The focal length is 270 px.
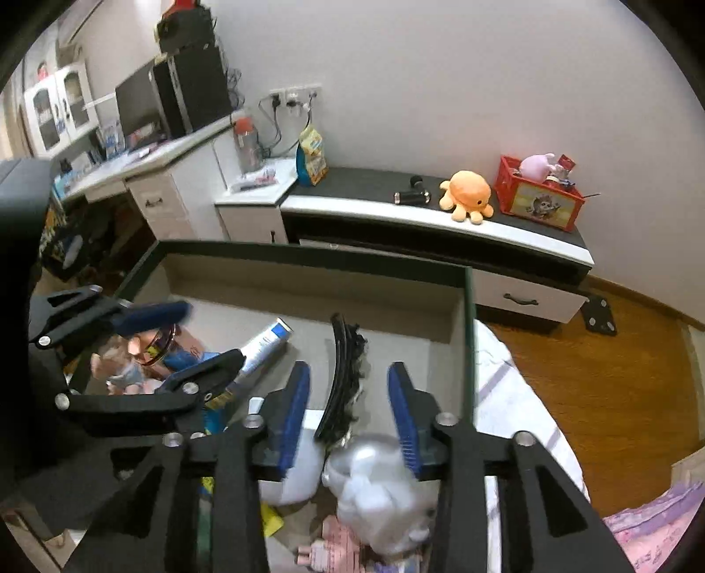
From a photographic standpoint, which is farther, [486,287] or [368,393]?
[486,287]

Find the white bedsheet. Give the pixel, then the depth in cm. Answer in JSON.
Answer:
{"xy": [516, 397], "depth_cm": 16.0}

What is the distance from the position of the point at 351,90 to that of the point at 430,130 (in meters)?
0.351

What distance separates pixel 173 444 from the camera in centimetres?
6.2

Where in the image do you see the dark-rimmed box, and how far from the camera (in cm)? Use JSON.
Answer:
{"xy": [467, 309], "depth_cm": 15.5}

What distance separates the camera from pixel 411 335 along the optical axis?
0.654 ft

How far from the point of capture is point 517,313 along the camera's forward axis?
103.0 cm

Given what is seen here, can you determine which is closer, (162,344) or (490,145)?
(162,344)

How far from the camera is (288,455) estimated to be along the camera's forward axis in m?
0.072

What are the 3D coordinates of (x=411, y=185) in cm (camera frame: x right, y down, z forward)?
(24.4, -43.7, 93.7)

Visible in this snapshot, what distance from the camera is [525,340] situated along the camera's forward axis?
0.957 meters

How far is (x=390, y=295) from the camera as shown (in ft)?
0.644

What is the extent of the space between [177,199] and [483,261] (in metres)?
1.098

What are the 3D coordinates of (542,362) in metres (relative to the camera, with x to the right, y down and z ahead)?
(0.798, 0.245, 0.879)

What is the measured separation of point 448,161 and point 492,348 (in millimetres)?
1026

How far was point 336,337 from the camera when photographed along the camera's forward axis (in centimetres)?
18.5

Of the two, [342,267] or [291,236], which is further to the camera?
[291,236]

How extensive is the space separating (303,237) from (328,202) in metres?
0.174

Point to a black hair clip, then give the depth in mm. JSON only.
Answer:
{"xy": [342, 375], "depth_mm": 161}

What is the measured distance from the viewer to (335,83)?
0.814m
